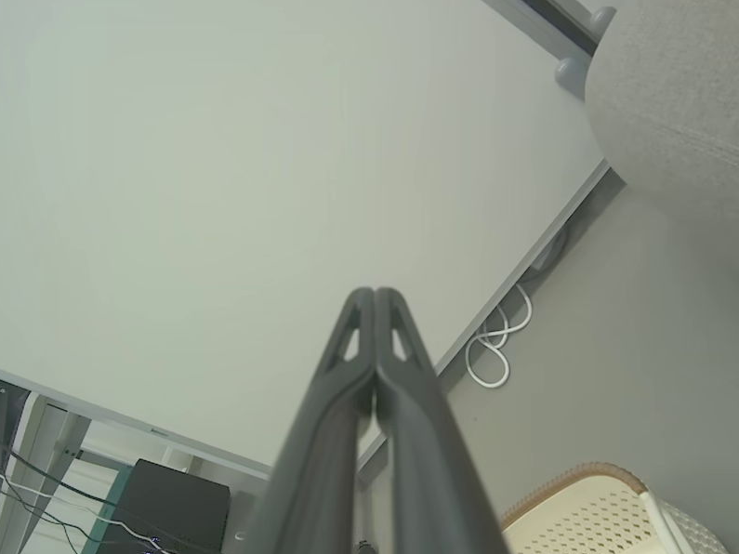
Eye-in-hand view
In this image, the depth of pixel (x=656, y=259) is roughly 66 cm.
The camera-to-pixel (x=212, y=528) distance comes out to 198 cm.
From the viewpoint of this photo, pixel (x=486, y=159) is 73 cm away.
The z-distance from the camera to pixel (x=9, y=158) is 67 cm.
